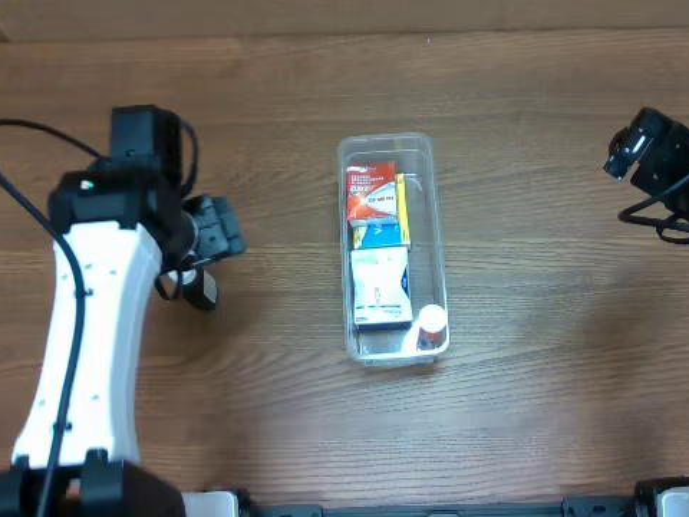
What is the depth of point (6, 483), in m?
0.391
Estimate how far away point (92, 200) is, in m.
0.494
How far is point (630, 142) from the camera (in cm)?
60.1
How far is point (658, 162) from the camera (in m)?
0.588
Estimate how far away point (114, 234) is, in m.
0.479
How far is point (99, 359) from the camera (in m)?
0.433
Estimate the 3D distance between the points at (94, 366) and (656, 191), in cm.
48.1
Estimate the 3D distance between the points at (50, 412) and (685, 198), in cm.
51.0
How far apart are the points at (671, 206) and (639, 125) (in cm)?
7.9
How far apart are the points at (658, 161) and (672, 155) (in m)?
0.014
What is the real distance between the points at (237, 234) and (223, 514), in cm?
28.6
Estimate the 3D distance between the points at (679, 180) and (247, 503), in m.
0.544
